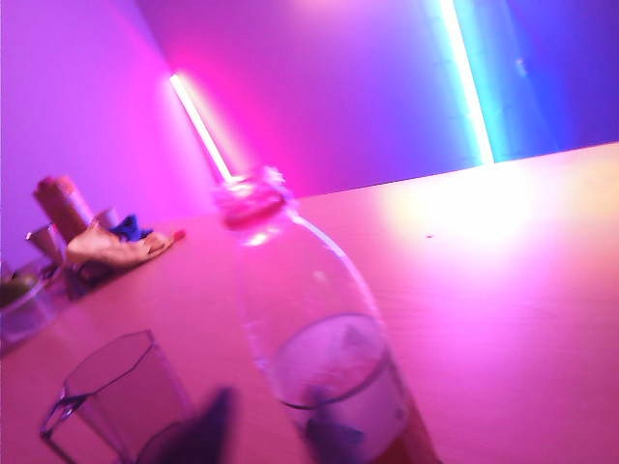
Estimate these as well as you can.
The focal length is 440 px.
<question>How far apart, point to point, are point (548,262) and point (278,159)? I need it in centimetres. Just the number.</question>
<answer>204.7</answer>
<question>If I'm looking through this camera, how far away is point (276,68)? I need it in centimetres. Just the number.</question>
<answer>209.8</answer>
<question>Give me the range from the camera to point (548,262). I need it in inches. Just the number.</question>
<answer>17.0</answer>
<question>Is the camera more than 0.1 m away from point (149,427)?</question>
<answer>yes</answer>
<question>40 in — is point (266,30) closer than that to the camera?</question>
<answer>no</answer>
